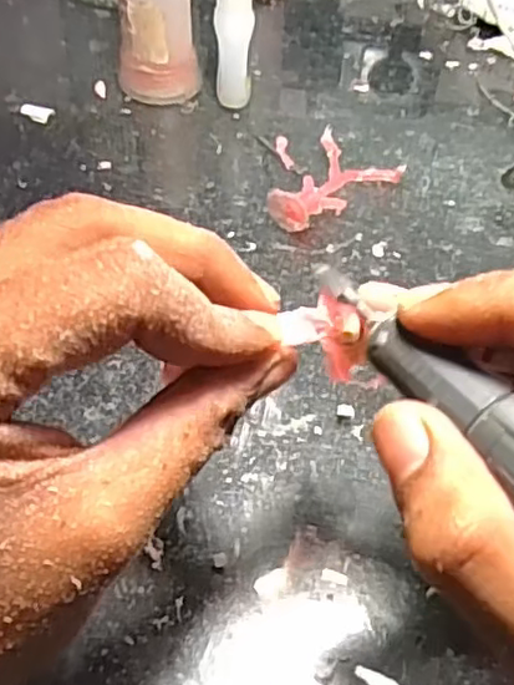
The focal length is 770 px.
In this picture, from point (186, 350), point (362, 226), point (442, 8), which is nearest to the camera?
point (186, 350)

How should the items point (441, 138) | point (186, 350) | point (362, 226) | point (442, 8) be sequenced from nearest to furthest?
point (186, 350) → point (362, 226) → point (441, 138) → point (442, 8)

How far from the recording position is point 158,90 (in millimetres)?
419

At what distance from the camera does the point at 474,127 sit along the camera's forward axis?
1.388ft

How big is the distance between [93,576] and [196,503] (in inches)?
4.27

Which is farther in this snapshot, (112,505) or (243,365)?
(243,365)

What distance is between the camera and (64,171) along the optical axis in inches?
15.02

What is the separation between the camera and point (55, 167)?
38.4 cm

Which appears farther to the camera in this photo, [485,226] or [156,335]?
[485,226]

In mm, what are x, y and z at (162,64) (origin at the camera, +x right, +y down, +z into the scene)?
(-48, -143, 409)

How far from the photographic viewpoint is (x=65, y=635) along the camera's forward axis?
165mm

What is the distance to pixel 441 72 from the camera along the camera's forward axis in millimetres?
455

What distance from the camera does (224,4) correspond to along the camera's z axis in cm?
39.2

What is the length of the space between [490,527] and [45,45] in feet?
1.363

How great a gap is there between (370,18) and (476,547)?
1.424 feet

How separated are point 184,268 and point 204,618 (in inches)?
4.73

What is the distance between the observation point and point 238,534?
0.853ft

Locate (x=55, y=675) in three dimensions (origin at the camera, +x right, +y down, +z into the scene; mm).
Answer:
(-59, 98, 225)

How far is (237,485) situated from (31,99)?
0.257 m

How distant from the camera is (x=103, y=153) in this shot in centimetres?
39.4

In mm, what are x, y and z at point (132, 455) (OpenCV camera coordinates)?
(-27, 24, 166)

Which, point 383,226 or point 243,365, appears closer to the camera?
point 243,365

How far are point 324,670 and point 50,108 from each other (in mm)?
314
